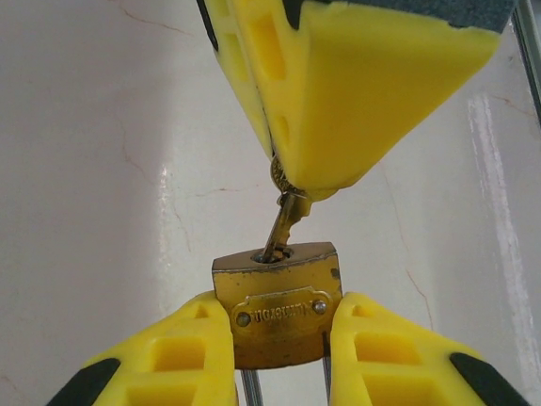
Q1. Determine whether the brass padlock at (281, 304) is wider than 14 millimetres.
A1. Yes.

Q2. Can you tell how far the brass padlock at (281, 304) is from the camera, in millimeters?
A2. 82

